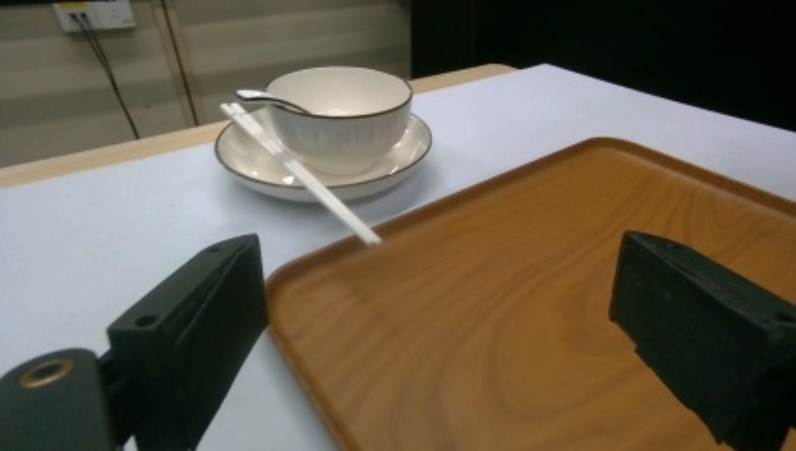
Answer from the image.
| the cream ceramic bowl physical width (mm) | 98 |
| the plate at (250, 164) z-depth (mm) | 351 |
